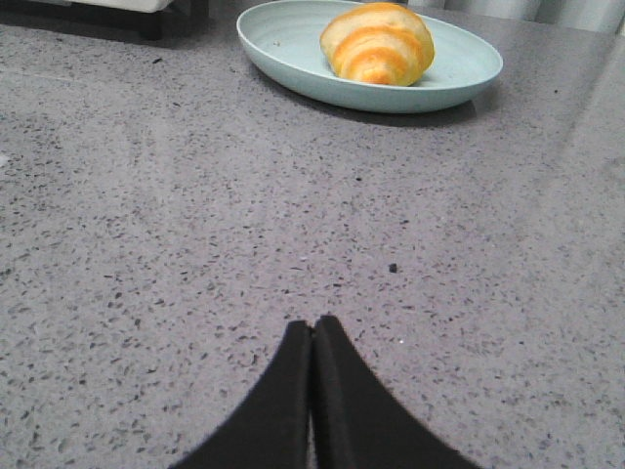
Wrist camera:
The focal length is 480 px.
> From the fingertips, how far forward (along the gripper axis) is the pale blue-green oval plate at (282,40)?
33.5cm.
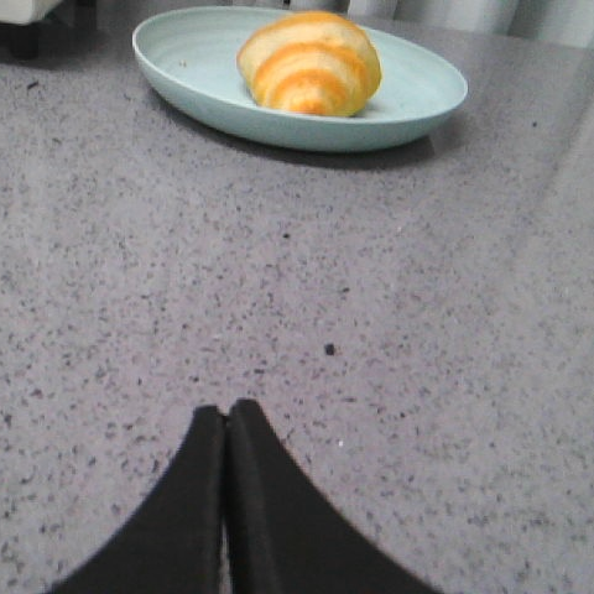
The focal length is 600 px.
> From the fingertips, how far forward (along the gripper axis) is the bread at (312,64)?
24.5cm.
